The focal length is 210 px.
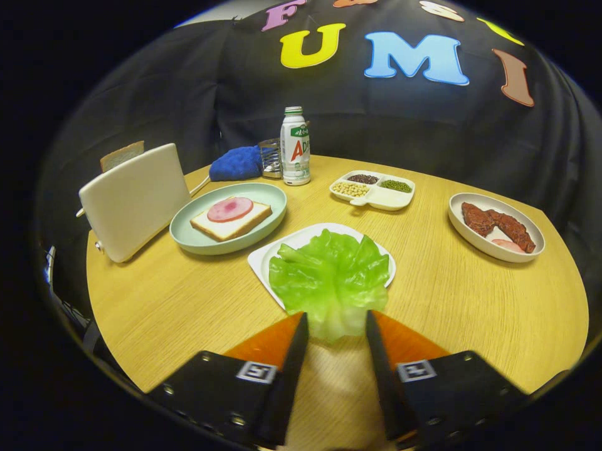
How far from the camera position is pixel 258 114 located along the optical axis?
824mm

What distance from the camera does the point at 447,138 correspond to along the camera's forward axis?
1.546 feet

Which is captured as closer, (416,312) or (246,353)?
(246,353)

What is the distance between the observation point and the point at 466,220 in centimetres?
27.2

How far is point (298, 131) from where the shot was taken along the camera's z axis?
41.0 centimetres

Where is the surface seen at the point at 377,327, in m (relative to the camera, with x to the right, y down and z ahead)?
(0.043, 0.071, 0.103)

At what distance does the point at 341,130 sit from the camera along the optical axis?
65.9 centimetres

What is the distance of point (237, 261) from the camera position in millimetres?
270

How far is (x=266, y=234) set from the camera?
0.299m

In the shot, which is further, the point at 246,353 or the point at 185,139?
the point at 185,139

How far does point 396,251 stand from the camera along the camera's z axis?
0.849 ft

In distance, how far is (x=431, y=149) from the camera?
517mm

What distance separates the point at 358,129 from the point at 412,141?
19.4 cm

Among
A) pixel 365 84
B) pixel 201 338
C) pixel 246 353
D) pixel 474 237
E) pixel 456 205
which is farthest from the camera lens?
pixel 365 84

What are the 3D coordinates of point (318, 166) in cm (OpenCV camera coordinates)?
(4.8, -21.0, 60.9)

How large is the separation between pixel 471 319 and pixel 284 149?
490 millimetres

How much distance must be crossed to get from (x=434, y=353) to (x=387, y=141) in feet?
2.277

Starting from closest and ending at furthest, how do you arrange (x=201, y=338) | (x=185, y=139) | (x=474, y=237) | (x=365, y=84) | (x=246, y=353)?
(x=246, y=353), (x=201, y=338), (x=474, y=237), (x=365, y=84), (x=185, y=139)

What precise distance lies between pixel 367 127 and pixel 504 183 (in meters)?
0.526

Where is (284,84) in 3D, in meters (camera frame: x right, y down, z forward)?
(-0.116, -0.715, 0.701)

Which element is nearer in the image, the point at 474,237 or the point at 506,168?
the point at 474,237

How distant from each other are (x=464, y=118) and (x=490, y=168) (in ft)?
0.686

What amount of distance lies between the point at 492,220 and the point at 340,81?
0.741m
